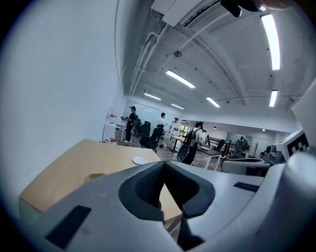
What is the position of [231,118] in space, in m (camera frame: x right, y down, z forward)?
(4.207, -0.403, 3.501)

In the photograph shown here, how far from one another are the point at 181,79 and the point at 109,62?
2.084 metres

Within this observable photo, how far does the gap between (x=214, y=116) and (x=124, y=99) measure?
19.365 ft

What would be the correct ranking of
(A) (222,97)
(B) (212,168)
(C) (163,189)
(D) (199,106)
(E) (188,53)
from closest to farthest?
(C) (163,189)
(E) (188,53)
(B) (212,168)
(A) (222,97)
(D) (199,106)

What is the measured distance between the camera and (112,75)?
1277 millimetres

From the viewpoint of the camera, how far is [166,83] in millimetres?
4024

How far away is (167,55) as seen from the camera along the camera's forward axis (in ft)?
6.752

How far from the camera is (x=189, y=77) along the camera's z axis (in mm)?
2964

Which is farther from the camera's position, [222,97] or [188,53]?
[222,97]

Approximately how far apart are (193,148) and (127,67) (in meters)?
3.322

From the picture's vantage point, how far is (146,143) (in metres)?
2.510

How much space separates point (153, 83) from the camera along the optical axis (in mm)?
4372

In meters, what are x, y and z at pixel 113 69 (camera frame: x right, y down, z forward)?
(-0.857, -1.061, 1.186)

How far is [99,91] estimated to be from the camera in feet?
3.215

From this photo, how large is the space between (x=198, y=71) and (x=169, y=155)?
349.9 cm

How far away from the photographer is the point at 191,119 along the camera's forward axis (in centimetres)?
527.8

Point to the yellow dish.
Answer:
(95,175)

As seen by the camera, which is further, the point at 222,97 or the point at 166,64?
the point at 222,97
